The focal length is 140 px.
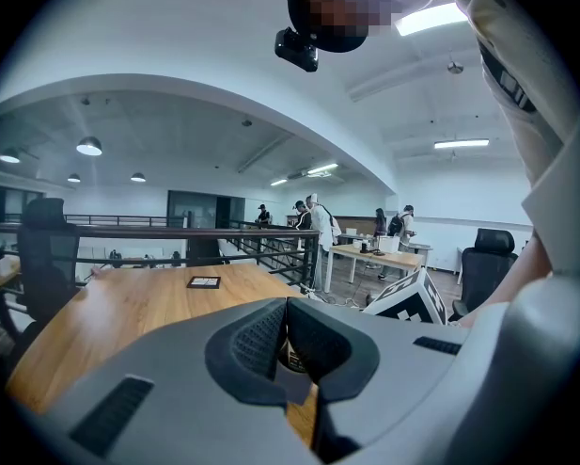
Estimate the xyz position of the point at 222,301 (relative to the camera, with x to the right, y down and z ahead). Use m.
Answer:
(-0.302, 0.312, 0.566)

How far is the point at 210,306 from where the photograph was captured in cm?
52.7

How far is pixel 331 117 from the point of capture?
2.289 metres

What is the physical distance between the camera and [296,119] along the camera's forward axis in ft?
5.595

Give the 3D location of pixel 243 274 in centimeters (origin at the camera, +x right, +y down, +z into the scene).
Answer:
(-28.8, 26.3, 84.7)

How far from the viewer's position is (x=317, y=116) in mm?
2013

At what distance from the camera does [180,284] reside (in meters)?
0.664

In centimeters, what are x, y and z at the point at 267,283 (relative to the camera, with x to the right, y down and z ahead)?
(-12.2, 27.9, 74.0)

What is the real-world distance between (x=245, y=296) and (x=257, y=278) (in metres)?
0.186

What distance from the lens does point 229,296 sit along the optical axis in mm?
616

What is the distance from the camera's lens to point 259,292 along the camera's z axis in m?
0.657

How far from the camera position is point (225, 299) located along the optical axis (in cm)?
58.3

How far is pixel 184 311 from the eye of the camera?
1.549 ft
